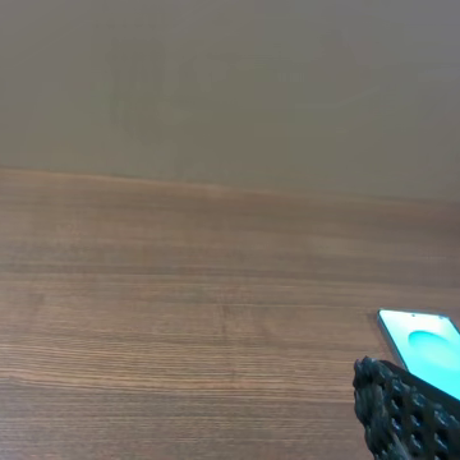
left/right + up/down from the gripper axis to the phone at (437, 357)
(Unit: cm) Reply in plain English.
It's 22.4cm to the right and 17.6cm down.
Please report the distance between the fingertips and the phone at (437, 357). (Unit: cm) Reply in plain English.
Distance from the fingertips to the phone at (437, 357): 34.6cm.
